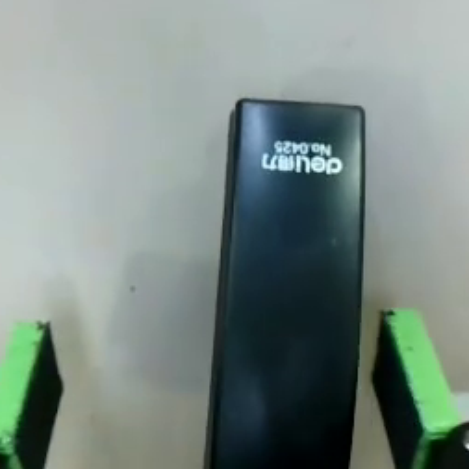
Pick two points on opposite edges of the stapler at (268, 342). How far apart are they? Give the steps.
Physical size ≈ 2.9 cm
Edge pixels: (213, 338), (359, 349)
Size in pixels = √((359 − 213)² + (349 − 338)²) = 146 px
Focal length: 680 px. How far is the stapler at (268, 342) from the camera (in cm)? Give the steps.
Depth = focal length × physical size ÷ size in pixels = 680 × 2.9 ÷ 146 = 13.5 cm
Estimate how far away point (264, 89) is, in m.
0.17
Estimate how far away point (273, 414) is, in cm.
12.4
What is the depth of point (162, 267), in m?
0.17
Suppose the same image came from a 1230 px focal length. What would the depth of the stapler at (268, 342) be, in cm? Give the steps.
Depth = focal length × physical size ÷ size in pixels = 1230 × 2.9 ÷ 146 = 24.4 cm
